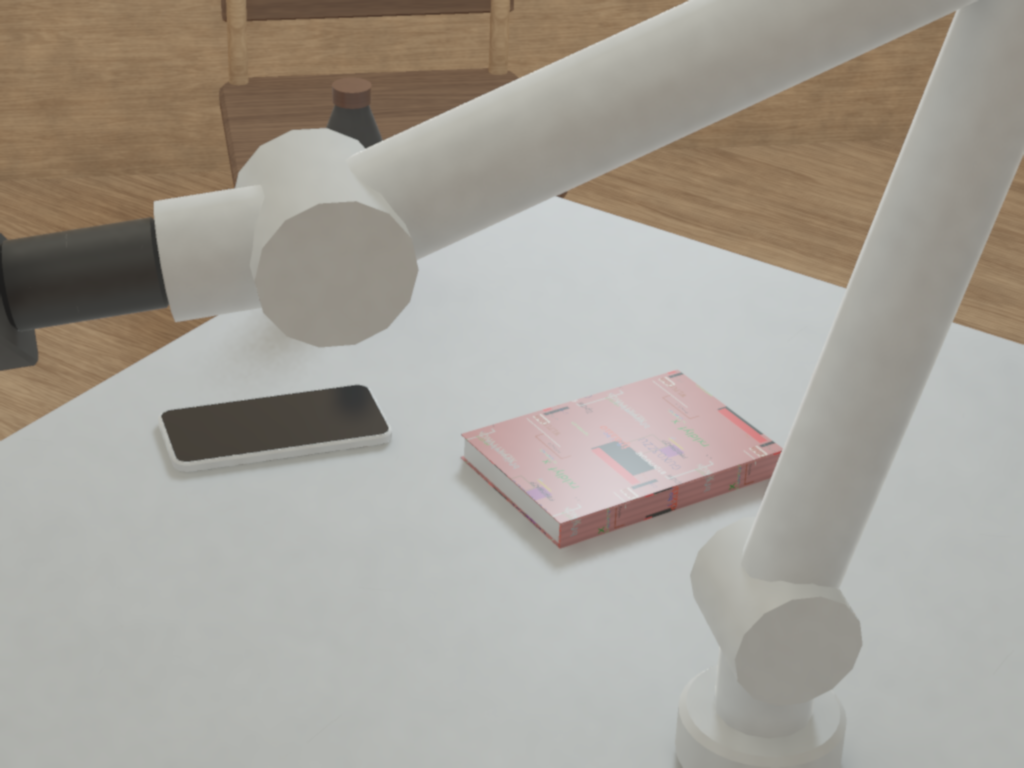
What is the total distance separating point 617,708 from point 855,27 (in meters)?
0.46

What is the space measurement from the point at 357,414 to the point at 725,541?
407 millimetres

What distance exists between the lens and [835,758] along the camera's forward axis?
117.7 centimetres

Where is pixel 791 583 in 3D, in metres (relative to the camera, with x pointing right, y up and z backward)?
(0.145, -0.104, -1.120)

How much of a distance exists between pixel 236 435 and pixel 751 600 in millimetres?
474

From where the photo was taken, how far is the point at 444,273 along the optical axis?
5.583 feet

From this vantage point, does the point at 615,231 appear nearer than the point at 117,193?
Yes

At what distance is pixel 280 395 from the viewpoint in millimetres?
1516

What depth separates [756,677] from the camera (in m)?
1.13

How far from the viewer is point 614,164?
95.8 centimetres

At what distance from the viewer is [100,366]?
10.825ft

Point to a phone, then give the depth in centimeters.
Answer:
(273,428), 147.7 centimeters

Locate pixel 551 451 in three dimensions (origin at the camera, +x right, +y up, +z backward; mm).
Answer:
(26, -45, -1443)

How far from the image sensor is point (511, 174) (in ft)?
3.08

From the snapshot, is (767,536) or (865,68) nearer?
(767,536)

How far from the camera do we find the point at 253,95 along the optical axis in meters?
3.06

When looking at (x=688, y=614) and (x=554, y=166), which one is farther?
(x=688, y=614)

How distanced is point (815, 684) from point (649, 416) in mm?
377
